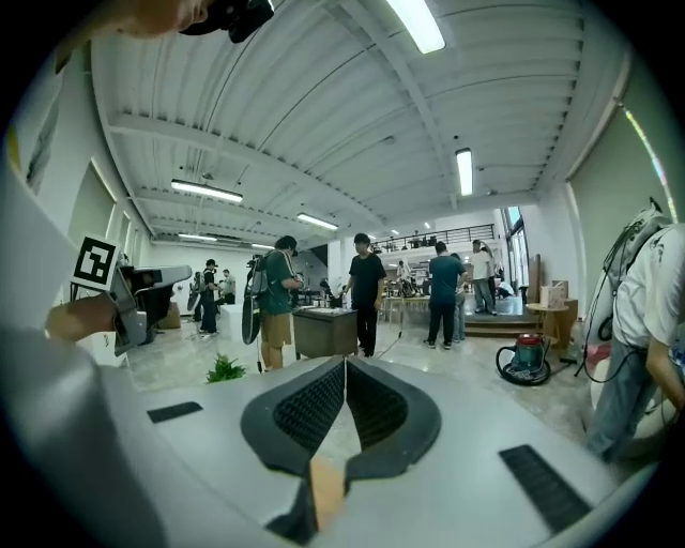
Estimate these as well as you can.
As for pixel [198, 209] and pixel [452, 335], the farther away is pixel [198, 209].
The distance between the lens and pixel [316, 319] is 1.88 m.
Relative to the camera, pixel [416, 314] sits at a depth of 3.58 m.
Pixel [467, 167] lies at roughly 1.53 m from the camera.
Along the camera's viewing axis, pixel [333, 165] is 2.10 m out.
